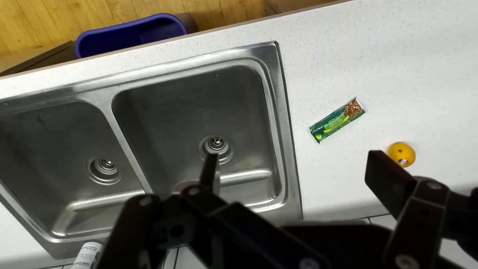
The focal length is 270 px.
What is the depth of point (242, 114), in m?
0.79
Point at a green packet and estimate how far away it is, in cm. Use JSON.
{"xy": [351, 111], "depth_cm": 64.5}
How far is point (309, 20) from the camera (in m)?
0.54
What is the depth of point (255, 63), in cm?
58.3
